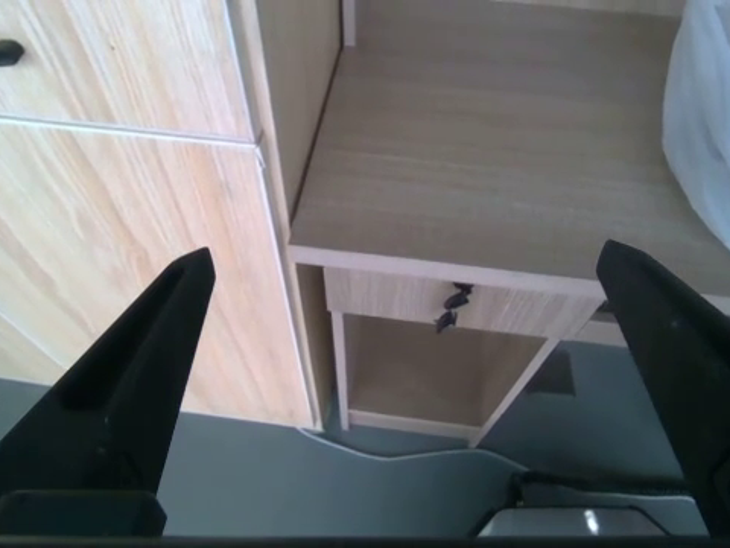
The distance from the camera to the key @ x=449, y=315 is 53 cm.
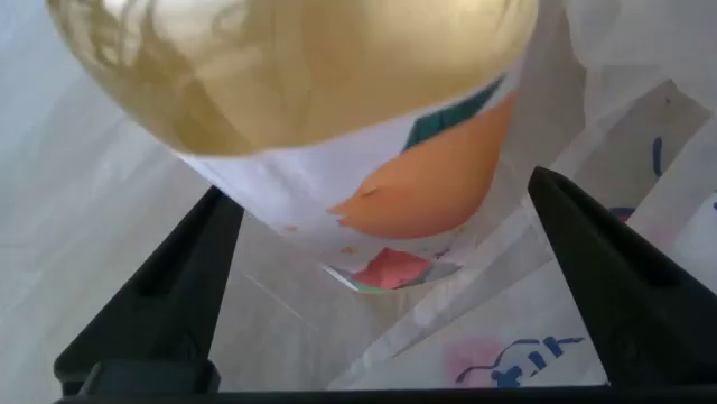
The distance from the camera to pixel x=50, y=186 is 22 cm.
